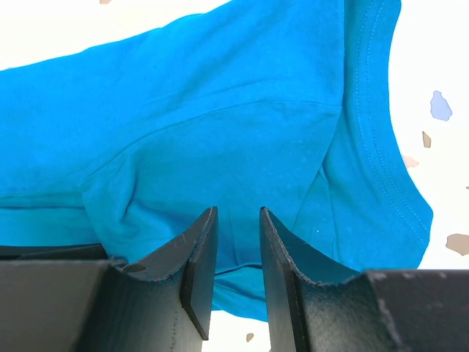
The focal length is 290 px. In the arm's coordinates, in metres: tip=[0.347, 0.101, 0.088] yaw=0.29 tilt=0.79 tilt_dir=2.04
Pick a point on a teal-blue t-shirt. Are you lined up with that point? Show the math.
Teal-blue t-shirt: at (243, 106)
Going straight down, the gripper lands at: (255, 194)
Offset right in the picture ≈ -0.008 m
Offset up in the picture ≈ 0.064 m
Picture right, in the arm's axes = (cos(yaw), sin(yaw)) = (cos(0.29), sin(0.29)) = (0.958, 0.286)
Picture up, in the arm's axes = (-sin(yaw), cos(yaw)) = (-0.286, 0.958)
Move = offset right × picture right + offset up × picture up = -0.008 × (0.958, 0.286) + 0.064 × (-0.286, 0.958) = (-0.026, 0.059) m
Goal = tip + move = (0.347, 0.101) + (-0.026, 0.059) = (0.321, 0.160) m
Distance to move = √((-0.026)² + 0.059²) = 0.064 m
Lined up (within 0.02 m)? 0.064 ≥ 0.02, so no
